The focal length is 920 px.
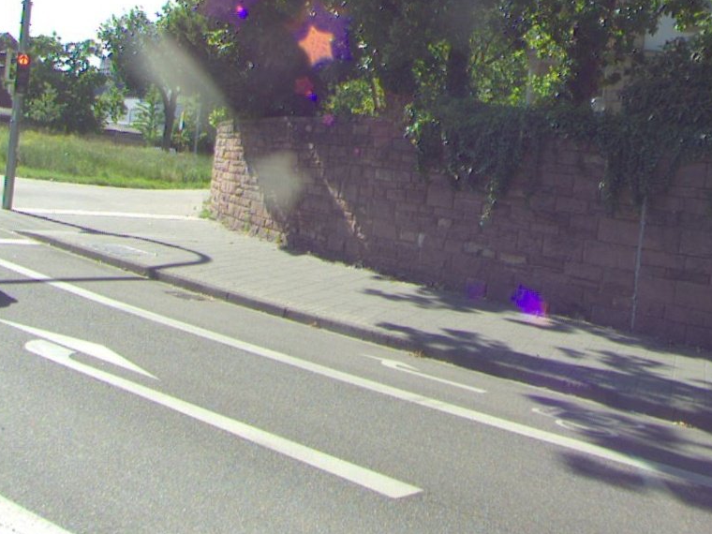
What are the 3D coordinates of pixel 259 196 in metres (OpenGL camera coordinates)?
(-1.98, 1.42, -19.00)

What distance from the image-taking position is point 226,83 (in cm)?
1841

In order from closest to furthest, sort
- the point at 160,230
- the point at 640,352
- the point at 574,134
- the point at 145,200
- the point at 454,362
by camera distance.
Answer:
the point at 454,362
the point at 640,352
the point at 574,134
the point at 160,230
the point at 145,200

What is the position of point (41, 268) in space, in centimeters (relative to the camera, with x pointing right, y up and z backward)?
(-398, 0, -1189)

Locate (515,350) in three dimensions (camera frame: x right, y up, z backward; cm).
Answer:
(165, -82, -955)

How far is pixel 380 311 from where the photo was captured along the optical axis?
1097cm

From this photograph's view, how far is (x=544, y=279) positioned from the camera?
12153mm

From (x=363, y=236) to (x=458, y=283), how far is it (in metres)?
2.41

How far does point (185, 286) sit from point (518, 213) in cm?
452

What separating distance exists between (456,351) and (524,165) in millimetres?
4009

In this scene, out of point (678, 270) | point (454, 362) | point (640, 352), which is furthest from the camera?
point (678, 270)

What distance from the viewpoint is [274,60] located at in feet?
59.4

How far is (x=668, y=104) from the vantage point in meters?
11.0

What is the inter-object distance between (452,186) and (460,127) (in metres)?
0.84

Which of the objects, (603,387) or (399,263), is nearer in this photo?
(603,387)

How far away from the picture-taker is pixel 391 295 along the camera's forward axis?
12.4 meters

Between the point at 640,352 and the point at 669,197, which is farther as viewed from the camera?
the point at 669,197

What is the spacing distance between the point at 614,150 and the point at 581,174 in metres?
0.62

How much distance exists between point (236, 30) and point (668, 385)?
11454 mm

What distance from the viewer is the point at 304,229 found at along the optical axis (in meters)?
16.9

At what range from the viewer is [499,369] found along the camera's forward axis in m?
8.79

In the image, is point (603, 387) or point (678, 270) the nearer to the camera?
point (603, 387)

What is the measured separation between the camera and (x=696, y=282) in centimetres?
1067
